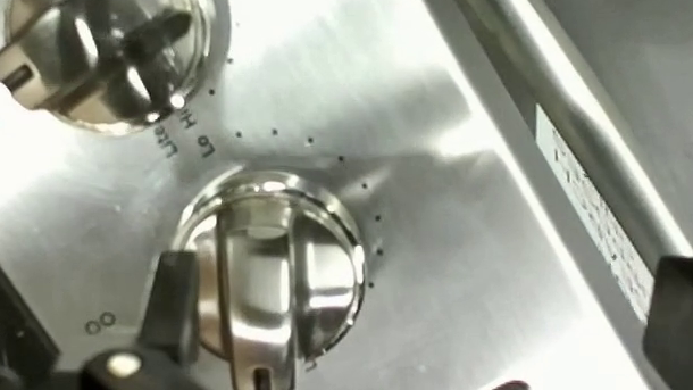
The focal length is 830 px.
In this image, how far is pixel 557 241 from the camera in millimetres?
224

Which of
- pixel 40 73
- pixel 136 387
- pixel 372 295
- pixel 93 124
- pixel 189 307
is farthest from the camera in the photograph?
pixel 372 295

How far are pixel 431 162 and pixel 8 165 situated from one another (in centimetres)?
11.6

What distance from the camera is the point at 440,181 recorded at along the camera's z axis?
0.727ft

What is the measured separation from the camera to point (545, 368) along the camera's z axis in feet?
0.76

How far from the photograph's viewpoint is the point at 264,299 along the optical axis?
0.19m

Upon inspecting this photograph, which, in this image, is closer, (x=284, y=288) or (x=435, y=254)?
(x=284, y=288)

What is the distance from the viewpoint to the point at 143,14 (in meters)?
0.18

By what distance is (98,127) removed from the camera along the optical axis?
0.684ft

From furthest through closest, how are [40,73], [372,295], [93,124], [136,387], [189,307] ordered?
[372,295]
[93,124]
[40,73]
[189,307]
[136,387]

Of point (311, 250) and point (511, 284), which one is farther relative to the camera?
point (511, 284)

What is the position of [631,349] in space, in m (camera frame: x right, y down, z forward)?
(0.076, 0.041, 0.231)

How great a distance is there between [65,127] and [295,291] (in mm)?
80

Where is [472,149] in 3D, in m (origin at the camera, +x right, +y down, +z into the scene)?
(0.032, -0.012, 0.220)

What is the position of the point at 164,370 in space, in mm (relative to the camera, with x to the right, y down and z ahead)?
(-25, 24, 113)

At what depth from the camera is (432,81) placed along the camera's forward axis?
216 mm

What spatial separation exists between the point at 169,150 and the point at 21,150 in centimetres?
4.2

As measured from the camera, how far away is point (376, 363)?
0.23m

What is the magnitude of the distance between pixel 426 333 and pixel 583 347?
0.136 feet

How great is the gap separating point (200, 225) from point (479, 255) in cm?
7.5

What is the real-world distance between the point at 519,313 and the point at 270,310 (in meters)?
0.07

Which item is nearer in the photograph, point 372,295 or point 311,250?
point 311,250

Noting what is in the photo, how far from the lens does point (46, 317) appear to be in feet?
0.77
